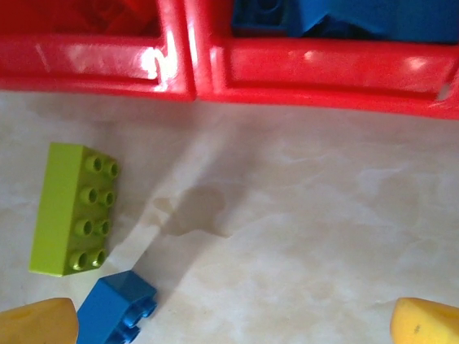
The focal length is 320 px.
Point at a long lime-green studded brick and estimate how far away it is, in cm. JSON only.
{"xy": [78, 196], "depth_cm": 15.4}
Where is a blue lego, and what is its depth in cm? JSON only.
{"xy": [121, 299], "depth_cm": 14.3}
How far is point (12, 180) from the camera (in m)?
0.195
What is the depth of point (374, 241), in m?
0.158
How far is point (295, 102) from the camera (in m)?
0.144
